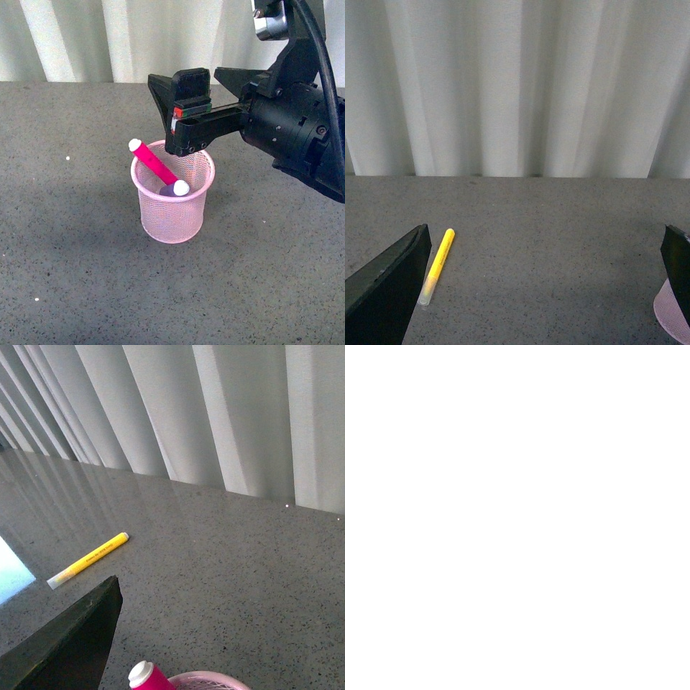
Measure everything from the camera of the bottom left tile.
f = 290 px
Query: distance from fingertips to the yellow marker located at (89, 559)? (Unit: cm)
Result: Approx. 40 centimetres.
